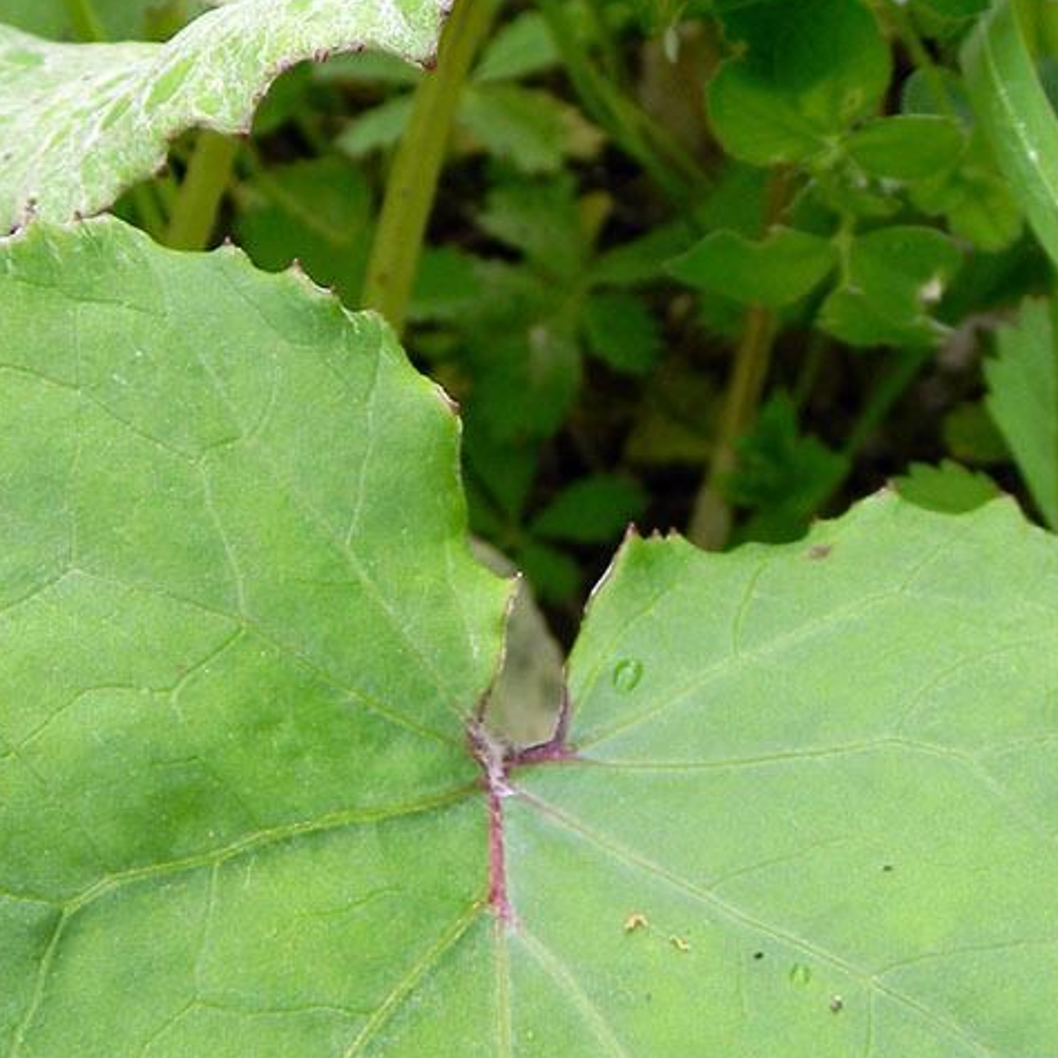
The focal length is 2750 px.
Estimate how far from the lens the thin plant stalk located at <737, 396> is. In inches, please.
13.3 inches from the camera.
